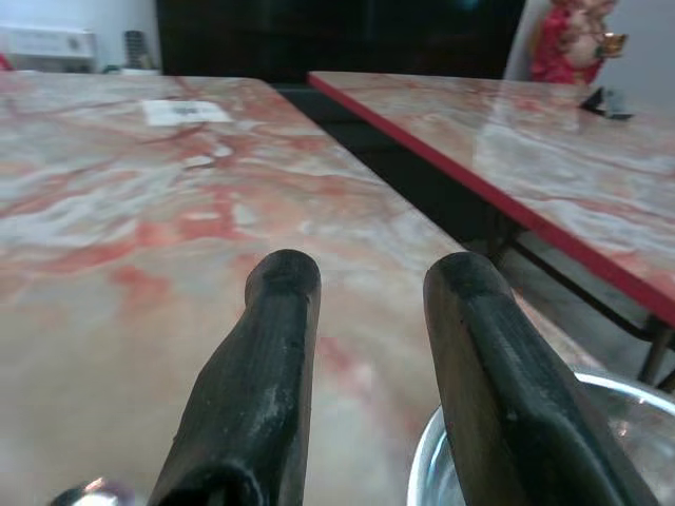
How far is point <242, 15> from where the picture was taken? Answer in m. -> 0.928m.
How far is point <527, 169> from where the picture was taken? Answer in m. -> 0.485m.
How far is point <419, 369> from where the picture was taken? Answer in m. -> 0.225m.
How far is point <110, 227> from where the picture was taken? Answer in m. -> 0.297m.
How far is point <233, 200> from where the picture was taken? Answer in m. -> 0.352m.
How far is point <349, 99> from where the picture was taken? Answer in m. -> 0.654m.
